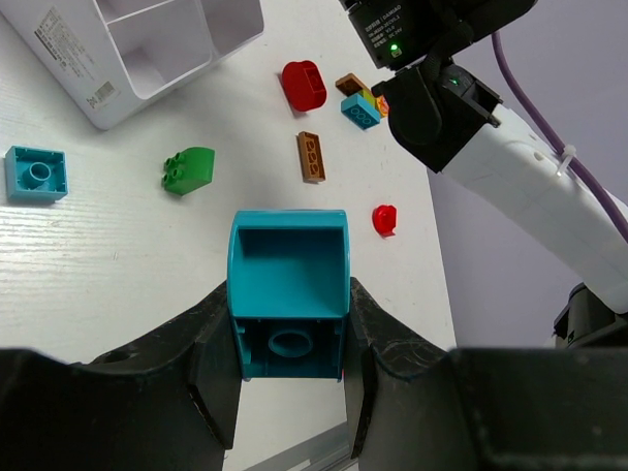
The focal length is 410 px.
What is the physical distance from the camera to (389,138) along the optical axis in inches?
29.40

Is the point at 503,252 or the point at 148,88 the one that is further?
the point at 503,252

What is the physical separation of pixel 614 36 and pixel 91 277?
0.879 meters

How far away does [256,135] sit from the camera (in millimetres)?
478

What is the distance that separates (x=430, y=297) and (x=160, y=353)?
28.37 inches

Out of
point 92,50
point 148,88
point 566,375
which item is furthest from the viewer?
point 148,88

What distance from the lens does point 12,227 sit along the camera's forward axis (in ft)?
0.903

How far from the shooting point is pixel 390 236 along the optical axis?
2.180 ft

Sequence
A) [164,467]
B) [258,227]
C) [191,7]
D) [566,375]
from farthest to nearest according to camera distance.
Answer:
[191,7]
[258,227]
[164,467]
[566,375]

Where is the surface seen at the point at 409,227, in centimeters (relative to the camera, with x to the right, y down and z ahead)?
(17.2, -1.4, 73.5)

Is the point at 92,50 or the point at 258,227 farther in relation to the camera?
the point at 92,50

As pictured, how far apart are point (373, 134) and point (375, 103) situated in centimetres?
5.5

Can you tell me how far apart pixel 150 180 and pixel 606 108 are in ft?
2.486

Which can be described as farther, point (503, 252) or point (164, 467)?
point (503, 252)

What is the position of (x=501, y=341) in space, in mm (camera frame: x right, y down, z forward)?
(367, 207, 790)

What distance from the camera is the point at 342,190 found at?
593 mm

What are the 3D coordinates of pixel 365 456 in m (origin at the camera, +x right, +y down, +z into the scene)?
(0.010, 0.044, 0.079)

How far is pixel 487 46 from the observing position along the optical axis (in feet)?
2.761

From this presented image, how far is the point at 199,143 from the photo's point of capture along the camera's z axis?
414 millimetres

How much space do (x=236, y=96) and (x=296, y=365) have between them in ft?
1.303

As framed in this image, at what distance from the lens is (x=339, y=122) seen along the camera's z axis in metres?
0.624

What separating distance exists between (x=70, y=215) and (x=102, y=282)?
0.057m

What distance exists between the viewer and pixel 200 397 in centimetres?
8.0
